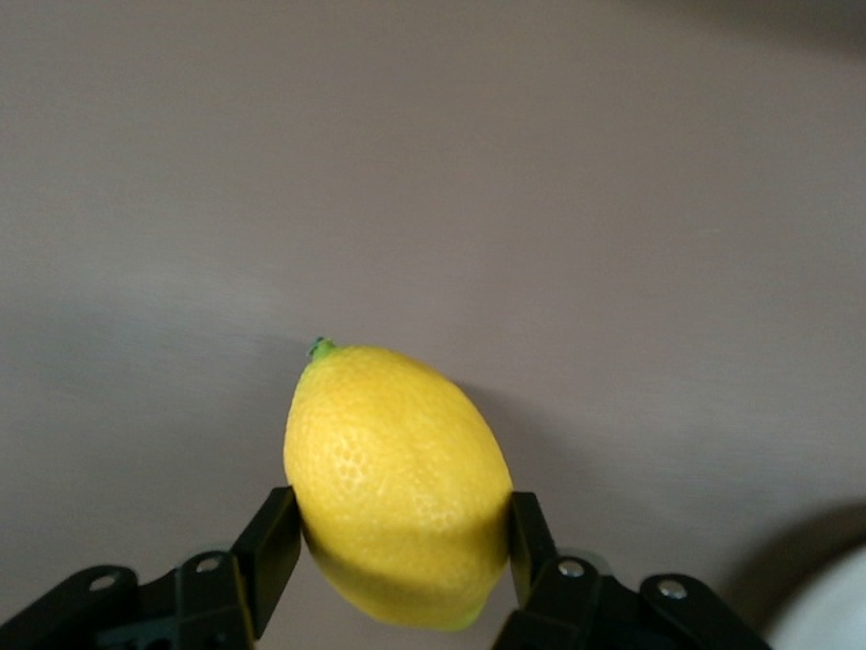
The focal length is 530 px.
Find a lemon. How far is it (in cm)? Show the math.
Location: (398, 470)
Edges: (377, 618), (417, 360)
Apparent size = sqrt((417 - 377)**2 + (618 - 360)**2) = 261 px
Physical size ~ 6.6 cm
Depth = focal length * physical size / apparent size = 530 * 6.6 / 261 = 13.4 cm
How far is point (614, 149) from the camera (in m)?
0.235
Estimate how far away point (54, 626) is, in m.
0.092
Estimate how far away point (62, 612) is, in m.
0.096
